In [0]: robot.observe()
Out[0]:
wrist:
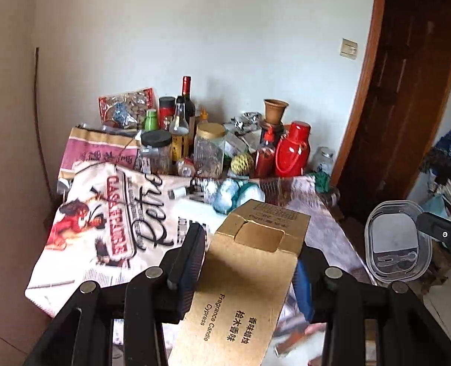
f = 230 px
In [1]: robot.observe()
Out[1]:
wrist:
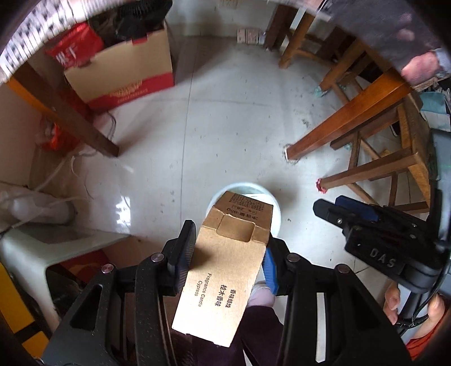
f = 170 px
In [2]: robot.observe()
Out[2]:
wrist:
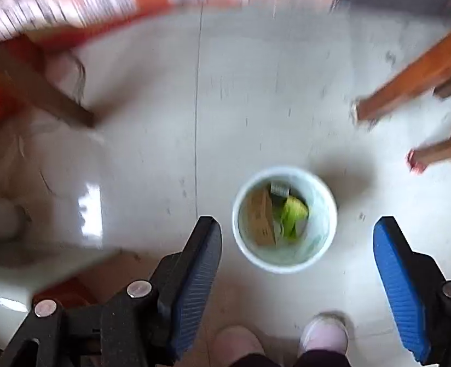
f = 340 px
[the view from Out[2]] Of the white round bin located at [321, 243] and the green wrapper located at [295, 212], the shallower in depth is the white round bin.
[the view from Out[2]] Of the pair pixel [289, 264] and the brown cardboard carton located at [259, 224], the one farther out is the brown cardboard carton located at [259, 224].
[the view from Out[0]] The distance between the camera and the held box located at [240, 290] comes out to 9.0 cm.
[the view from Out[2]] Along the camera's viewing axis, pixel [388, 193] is 74.8 cm out.
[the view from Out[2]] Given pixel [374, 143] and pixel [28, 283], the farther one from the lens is pixel [374, 143].
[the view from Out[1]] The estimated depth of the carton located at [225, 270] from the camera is 8.9 cm.
